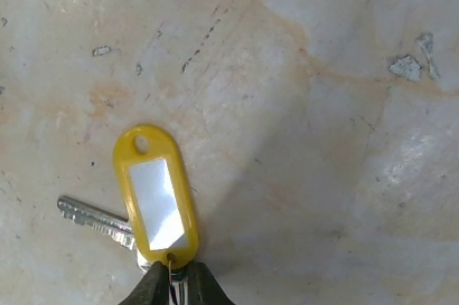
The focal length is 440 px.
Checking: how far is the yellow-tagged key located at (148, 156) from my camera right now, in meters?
0.140 meters
